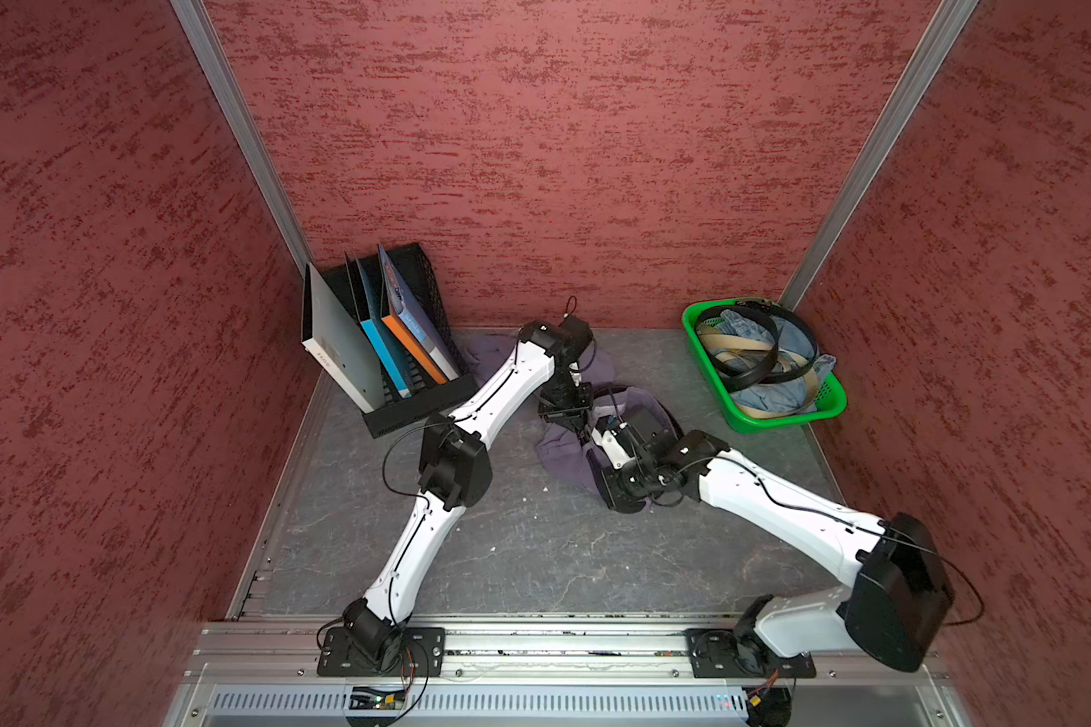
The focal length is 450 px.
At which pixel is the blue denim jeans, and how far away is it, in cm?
(783, 349), 103.3 cm
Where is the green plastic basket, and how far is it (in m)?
(762, 368), 0.977 m
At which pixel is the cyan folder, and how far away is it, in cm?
(369, 314), 82.2 cm
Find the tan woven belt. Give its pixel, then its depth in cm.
(711, 335), 114.3 cm
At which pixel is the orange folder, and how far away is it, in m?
(405, 341), 0.894 m
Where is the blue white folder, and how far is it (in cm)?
(418, 313), 110.0 cm
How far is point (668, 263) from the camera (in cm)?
110.5
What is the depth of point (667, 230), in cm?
102.6
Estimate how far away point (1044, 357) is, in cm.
60.2
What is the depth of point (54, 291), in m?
0.531
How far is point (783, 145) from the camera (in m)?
0.883
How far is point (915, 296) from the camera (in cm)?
80.8
